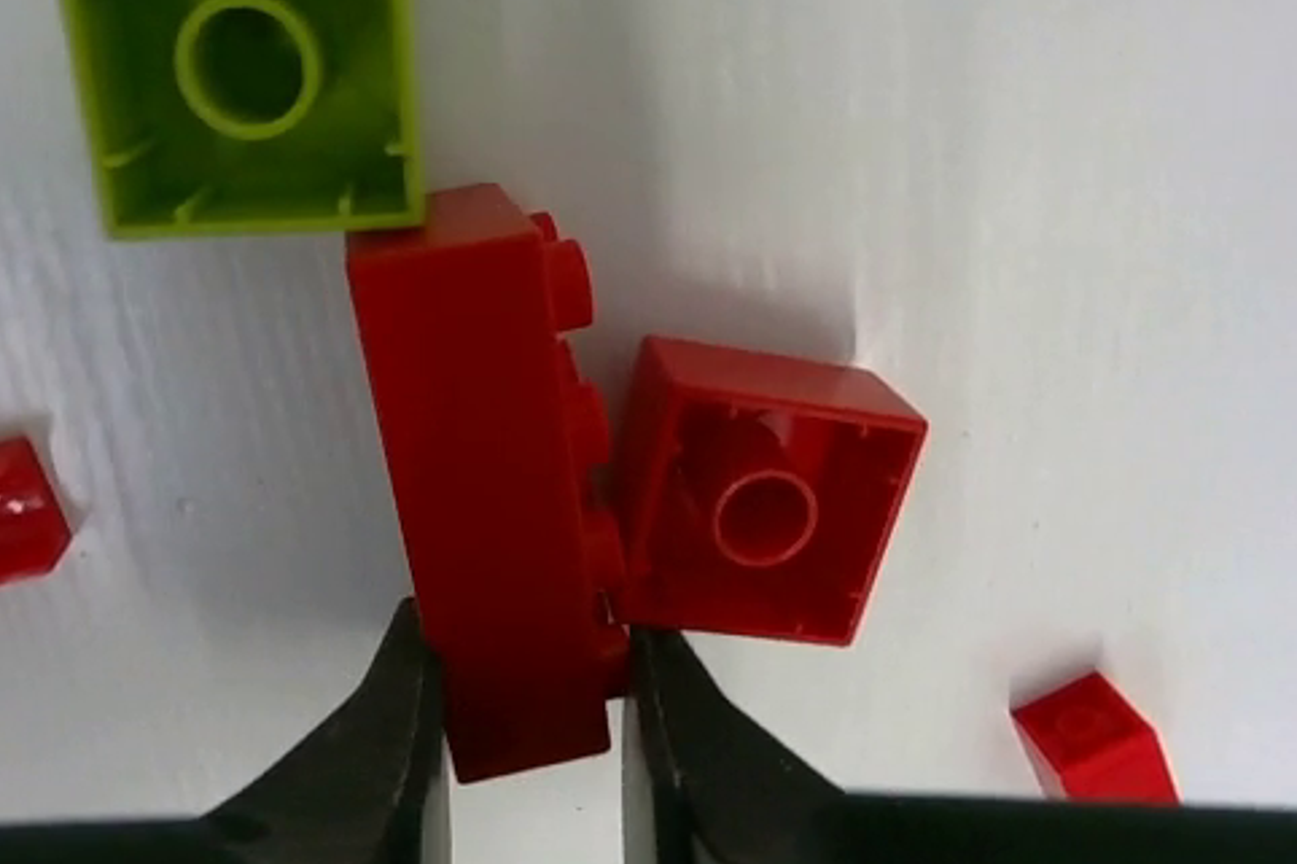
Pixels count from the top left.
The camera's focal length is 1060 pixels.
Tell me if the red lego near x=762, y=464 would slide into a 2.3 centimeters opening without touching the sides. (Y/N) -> N
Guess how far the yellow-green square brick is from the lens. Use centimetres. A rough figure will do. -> approximately 10 centimeters
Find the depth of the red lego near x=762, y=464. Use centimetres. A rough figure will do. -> approximately 12 centimeters
